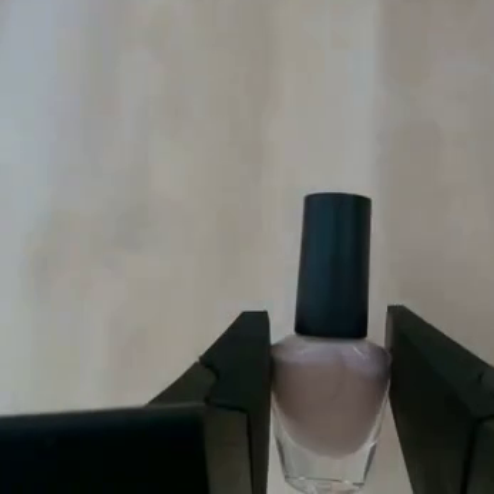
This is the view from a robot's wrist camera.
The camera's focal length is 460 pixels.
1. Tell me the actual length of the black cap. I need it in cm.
3.0 centimeters.
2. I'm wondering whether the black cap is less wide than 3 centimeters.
Yes.
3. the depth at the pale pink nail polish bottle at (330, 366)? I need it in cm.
9.0 centimeters.
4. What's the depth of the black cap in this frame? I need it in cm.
9.4 centimeters.
